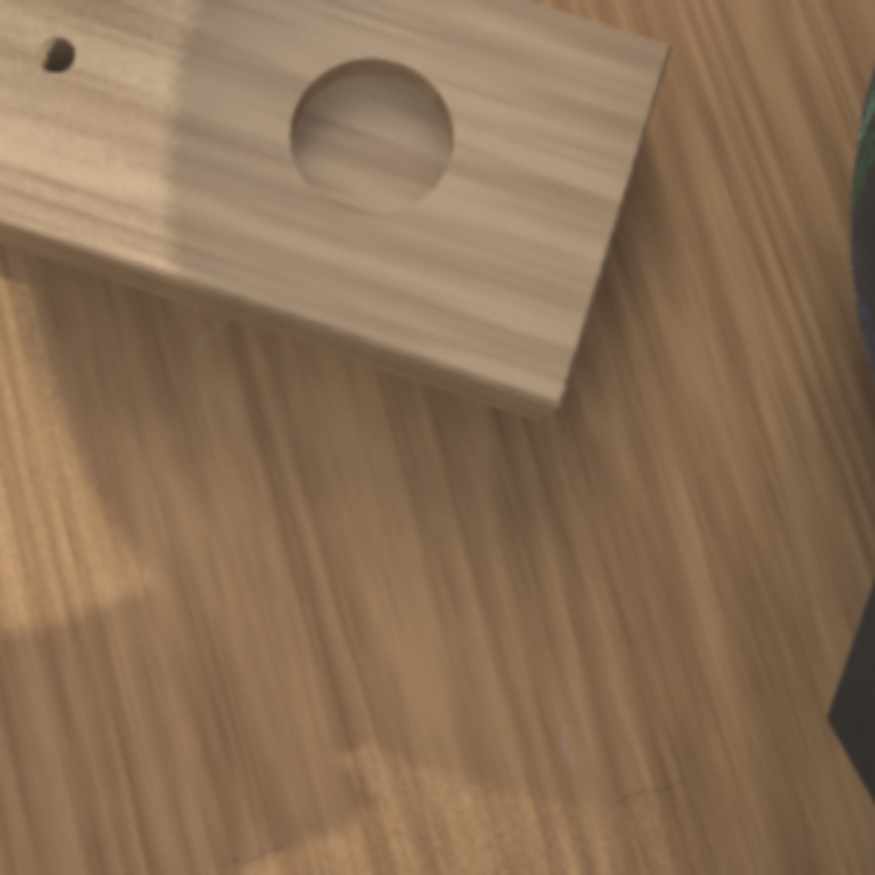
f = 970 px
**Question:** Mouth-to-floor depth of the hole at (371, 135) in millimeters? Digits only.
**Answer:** 4

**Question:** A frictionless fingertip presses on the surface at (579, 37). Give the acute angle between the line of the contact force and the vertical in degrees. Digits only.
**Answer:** 0

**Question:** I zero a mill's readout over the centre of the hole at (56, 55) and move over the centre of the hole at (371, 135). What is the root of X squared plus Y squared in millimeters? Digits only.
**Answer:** 43

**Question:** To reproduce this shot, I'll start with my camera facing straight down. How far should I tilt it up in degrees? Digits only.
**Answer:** 9

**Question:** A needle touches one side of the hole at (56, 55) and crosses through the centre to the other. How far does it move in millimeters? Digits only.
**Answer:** 5

